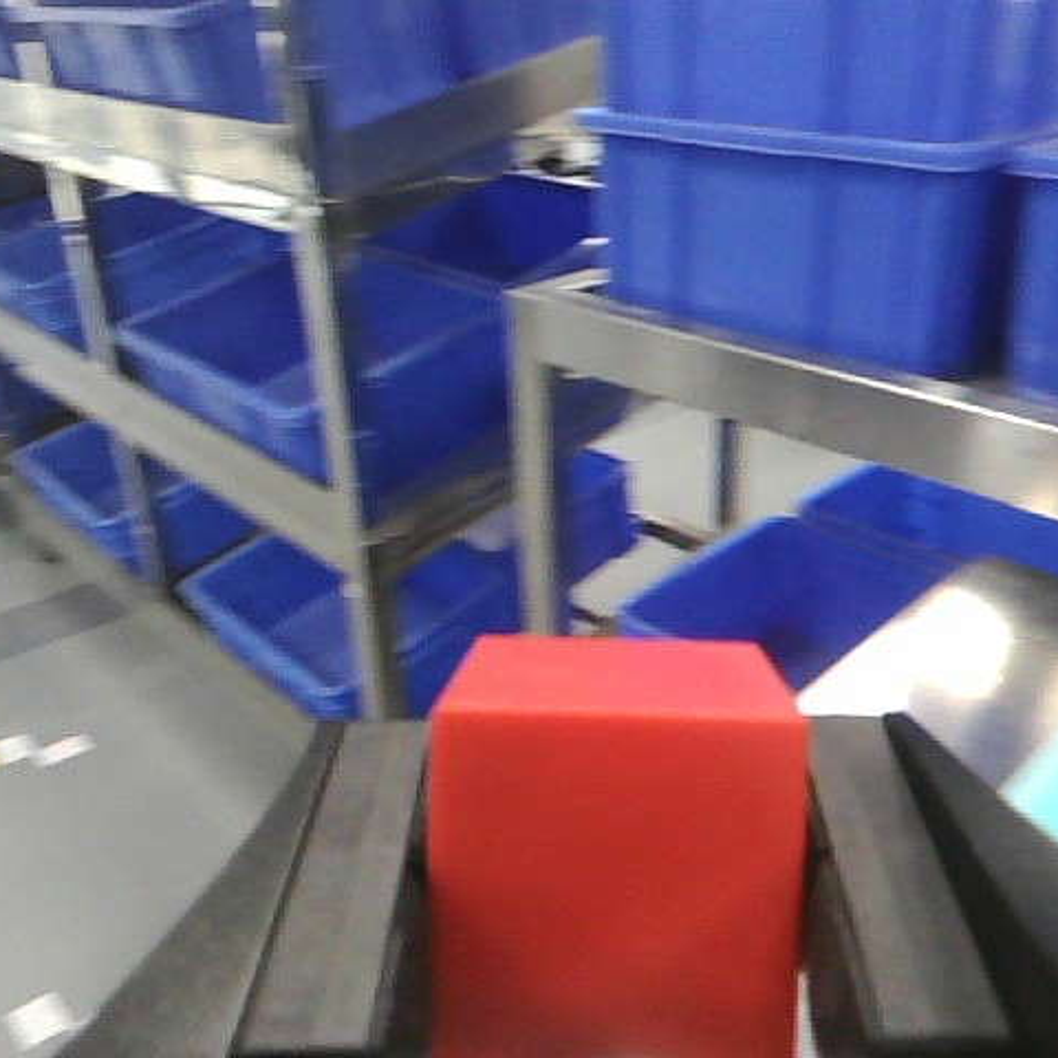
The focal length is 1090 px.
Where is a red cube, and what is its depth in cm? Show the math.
Pixel: (620, 783)
Opposite edges: (428, 847), (803, 847)
Apparent size = 803 - 428 = 375 px
True size ≈ 3.2 cm
Depth = focal length · true size / apparent size = 1090 · 3.2 / 375 = 9.3 cm
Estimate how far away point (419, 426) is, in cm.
126.6
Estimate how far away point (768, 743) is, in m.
0.092
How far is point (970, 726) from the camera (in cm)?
57.7
